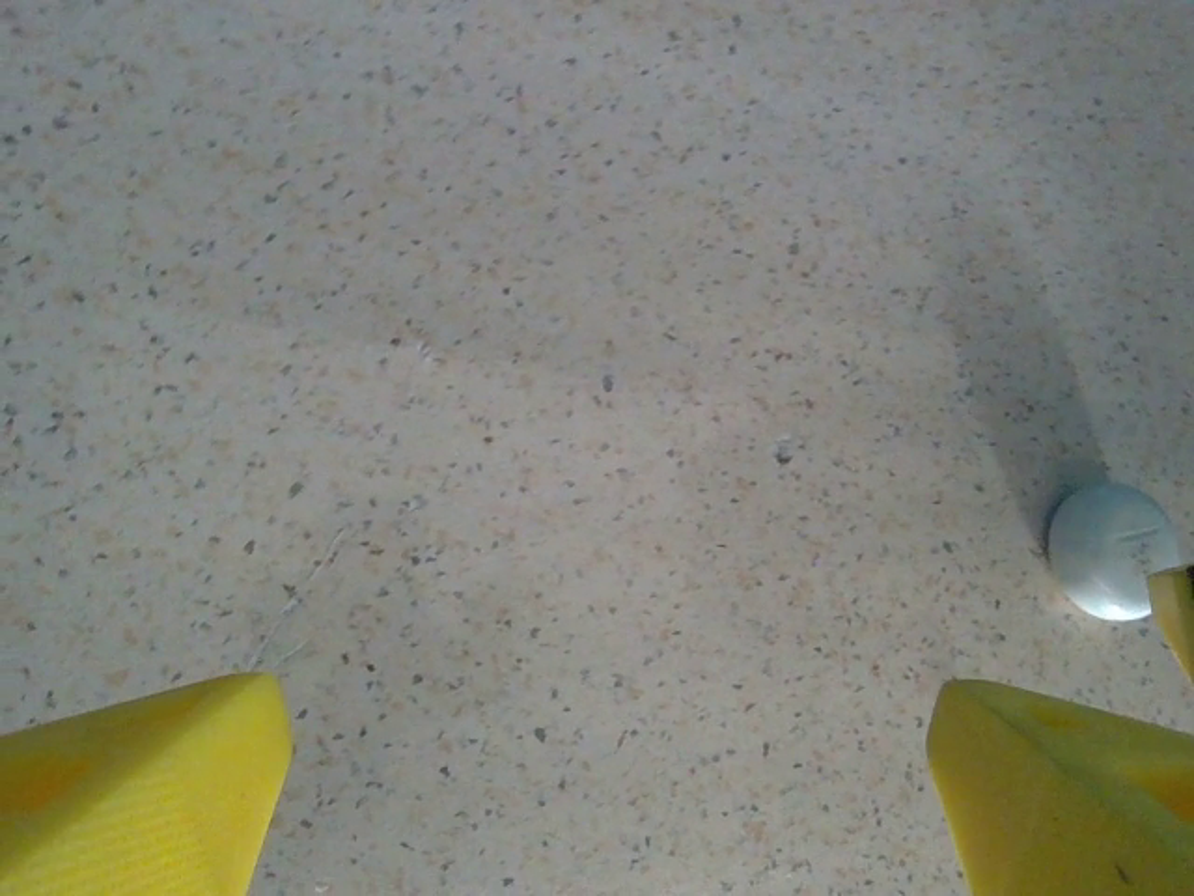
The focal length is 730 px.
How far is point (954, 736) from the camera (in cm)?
7.9
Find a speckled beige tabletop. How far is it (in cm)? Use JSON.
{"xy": [562, 336], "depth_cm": 22.4}
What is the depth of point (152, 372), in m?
0.19
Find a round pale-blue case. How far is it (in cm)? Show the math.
Position in the image: (1114, 549)
Opposite edges: (1074, 603), (1145, 493)
Span in pixels = √((1145 − 1074)² + (603 − 493)²) = 131 px
Actual span ≈ 4.8 cm
Depth = focal length × actual span / span in pixels = 730 × 4.8 / 131 = 26.7 cm
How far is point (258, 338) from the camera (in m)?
0.20
